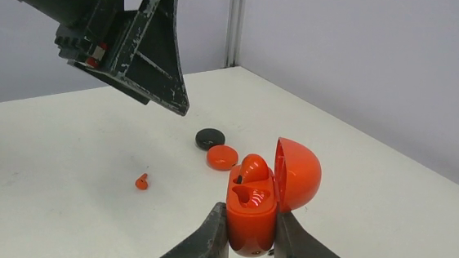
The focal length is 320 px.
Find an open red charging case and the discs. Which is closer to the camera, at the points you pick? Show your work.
Open red charging case: pixel (252, 211), depth ≈ 11.8 cm
Discs: pixel (222, 156), depth ≈ 48.4 cm
Depths: 11.8 < 48.4
Closer to the camera: open red charging case
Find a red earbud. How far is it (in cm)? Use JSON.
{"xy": [256, 169], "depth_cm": 13.8}
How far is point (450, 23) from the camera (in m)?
0.518
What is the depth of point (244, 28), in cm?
86.6
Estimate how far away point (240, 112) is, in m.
0.652
